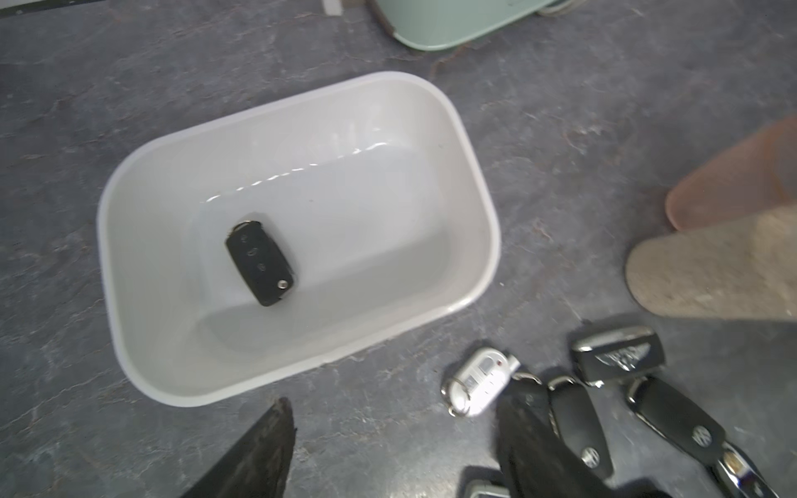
Which direction, right or left, takes the gripper closer to the car key? Format: JSON
Answer:
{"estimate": "left"}
left or right: gripper position relative to the storage box at [143, 302] in the image? Format: JSON
Answer:
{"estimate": "right"}
